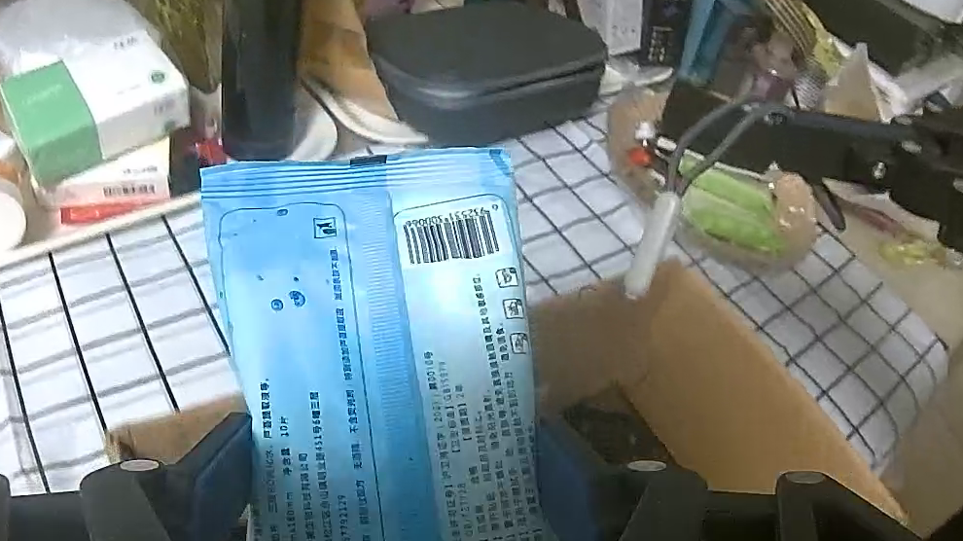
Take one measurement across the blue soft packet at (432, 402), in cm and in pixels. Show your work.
Physical size ≈ 5.8 cm
Opposite edges: (252, 417), (534, 394)
Apparent size = √((534 − 252)² + (417 − 394)²) = 283 px
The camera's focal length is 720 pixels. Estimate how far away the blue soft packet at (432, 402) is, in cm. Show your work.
Depth = focal length × physical size ÷ apparent size = 720 × 5.8 ÷ 283 = 14.8 cm
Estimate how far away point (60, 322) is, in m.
0.46
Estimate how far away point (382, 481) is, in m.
0.14
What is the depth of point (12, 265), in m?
0.49
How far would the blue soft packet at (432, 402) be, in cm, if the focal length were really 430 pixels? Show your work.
Depth = focal length × physical size ÷ apparent size = 430 × 5.8 ÷ 283 = 8.8 cm
